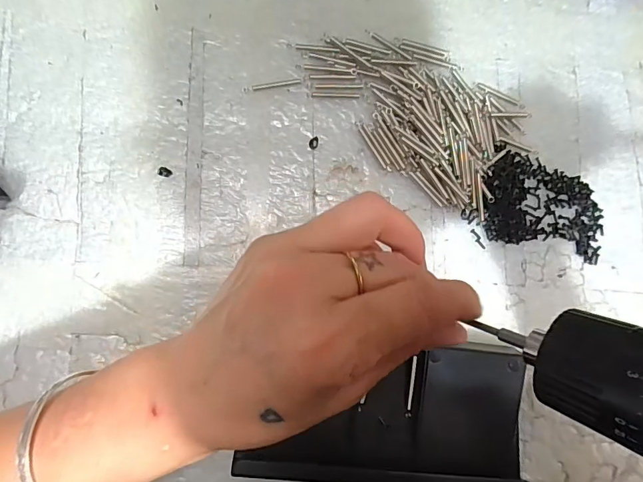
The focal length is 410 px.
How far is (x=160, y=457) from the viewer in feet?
0.498

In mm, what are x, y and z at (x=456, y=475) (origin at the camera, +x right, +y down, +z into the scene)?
(77, 135, 238)

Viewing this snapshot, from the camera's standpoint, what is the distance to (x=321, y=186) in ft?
0.865

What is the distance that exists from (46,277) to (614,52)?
1.320ft

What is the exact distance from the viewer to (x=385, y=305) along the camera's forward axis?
13.0 centimetres

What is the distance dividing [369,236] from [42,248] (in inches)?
7.82

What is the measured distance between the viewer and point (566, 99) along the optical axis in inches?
11.32

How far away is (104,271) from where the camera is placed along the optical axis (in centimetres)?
24.2

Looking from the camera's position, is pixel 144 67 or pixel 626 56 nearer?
pixel 144 67

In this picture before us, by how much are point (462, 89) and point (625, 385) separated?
8.58 inches

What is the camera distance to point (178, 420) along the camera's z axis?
0.151 meters

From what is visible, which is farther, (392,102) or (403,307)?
(392,102)

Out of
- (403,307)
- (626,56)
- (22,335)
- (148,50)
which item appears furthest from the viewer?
(626,56)

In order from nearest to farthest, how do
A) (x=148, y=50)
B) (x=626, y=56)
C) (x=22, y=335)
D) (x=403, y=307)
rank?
(x=403, y=307)
(x=22, y=335)
(x=148, y=50)
(x=626, y=56)

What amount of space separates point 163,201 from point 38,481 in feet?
0.490

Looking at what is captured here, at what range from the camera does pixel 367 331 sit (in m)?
0.125

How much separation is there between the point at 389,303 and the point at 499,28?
0.252 m

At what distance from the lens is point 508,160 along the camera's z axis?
0.278 m

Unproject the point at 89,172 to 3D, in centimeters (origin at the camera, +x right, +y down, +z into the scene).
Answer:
(-13.7, -4.1, 24.6)

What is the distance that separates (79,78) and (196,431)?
22.0cm

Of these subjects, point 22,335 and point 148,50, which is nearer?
point 22,335

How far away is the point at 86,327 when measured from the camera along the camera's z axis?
240mm

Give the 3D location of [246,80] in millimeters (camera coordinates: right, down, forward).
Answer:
(-48, -102, 264)
